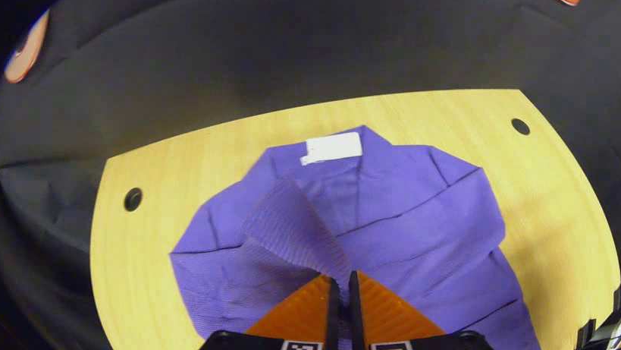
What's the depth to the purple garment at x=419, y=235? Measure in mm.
307 mm
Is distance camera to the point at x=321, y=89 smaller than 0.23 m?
No
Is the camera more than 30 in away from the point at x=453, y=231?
No
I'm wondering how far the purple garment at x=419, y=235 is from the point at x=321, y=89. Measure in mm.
345 mm
